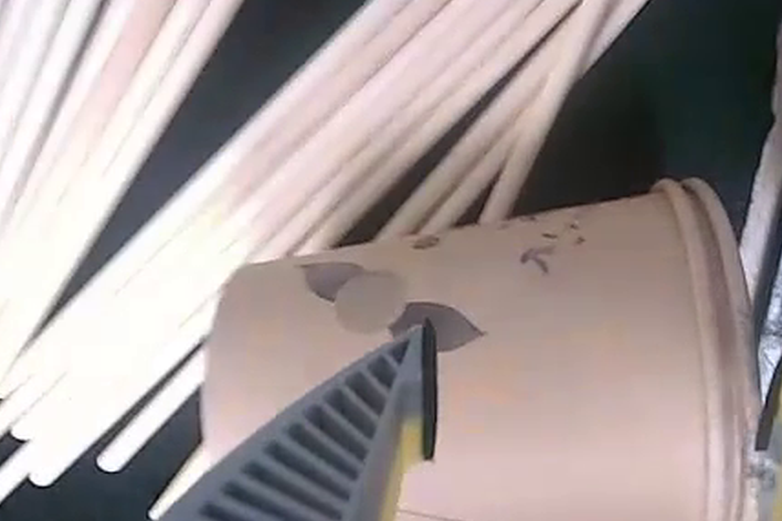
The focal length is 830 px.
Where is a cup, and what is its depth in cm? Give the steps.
Position in the image: (539, 370)
Endpoints: (205, 368), (753, 368)
Size in pixels = 753 - 205 = 548 px
Physical size ~ 9.7 cm
Distance from the camera = focal length * physical size / size in pixels = 830 * 9.7 / 548 = 14.7 cm
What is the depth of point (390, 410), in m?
0.109
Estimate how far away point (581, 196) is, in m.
0.202
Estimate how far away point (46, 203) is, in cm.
19.8
